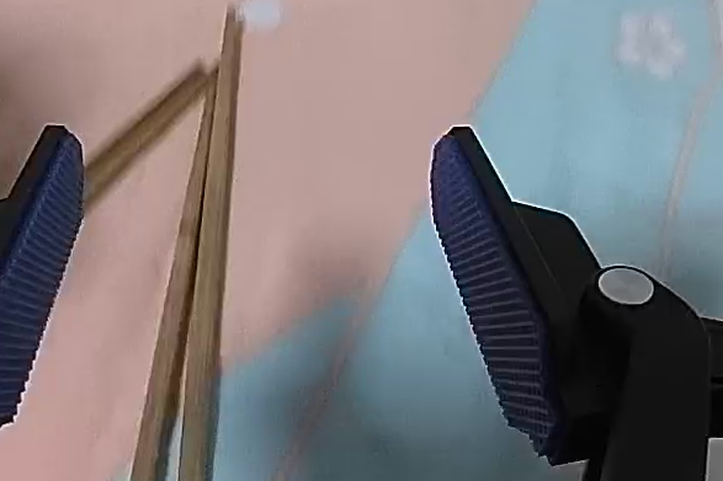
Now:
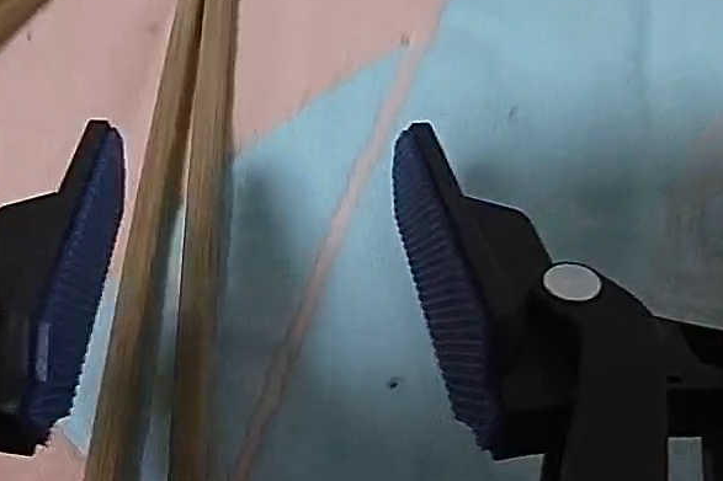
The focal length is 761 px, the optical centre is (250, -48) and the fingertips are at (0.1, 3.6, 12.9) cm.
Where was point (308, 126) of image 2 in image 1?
[281, 355]
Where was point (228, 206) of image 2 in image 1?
[215, 417]
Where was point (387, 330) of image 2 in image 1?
out of view
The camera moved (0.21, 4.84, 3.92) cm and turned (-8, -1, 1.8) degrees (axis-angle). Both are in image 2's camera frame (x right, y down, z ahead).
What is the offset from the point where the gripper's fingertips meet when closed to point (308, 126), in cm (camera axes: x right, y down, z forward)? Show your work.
Match in image 1: (281, 355)
Lens distortion: too large to triangulate
Depth by eye ≈ 17.9 cm
Right of the camera = (x - centre x) · depth / focal length = (308 - 250) · 17.9 / 761 = 1.4 cm
Down from the camera = (y - centre y) · depth / focal length = (126 - (-48)) · 17.9 / 761 = 4.1 cm
Offset = (right, down, depth) - fingertips = (1.4, 4.1, 17.9) - (0.1, 3.6, 12.9) = (1.3, 0.5, 5.0) cm
Between the fingers? no
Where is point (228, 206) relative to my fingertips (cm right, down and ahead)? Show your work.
Match in image 1: (215, 417)
Lens distortion: too large to triangulate
Depth by eye ≈ 16.6 cm
Right of the camera ≈ -0.5 cm
Down from the camera ≈ 5.8 cm
Offset = (right, down, depth) - fingertips = (-0.5, 5.8, 16.6) - (0.1, 3.6, 12.9) = (-0.6, 2.2, 3.7) cm
Between the fingers? no
